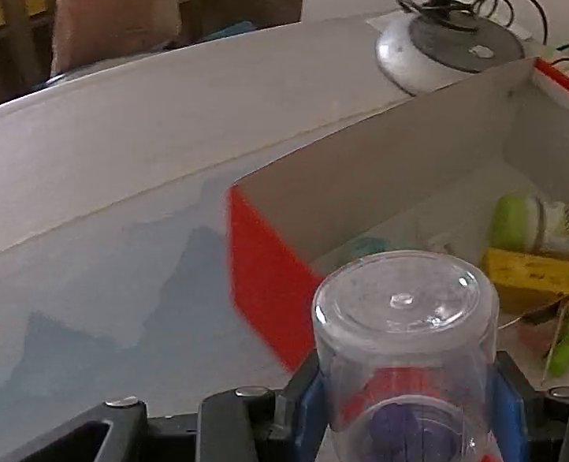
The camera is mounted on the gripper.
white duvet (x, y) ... white duvet not visible
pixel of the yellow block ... [533, 277]
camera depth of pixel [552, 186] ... 44.4 centimetres
